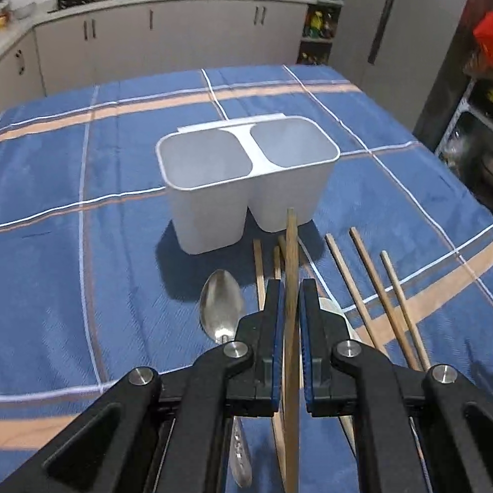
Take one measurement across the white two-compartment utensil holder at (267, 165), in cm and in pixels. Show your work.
Actual span ≈ 11.2 cm
Edge pixels: (240, 119), (266, 231)
Span in the image = √((266 − 240)² + (231 − 119)²) = 115 px
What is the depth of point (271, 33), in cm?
204.4
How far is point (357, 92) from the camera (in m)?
0.612
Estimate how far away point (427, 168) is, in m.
0.458
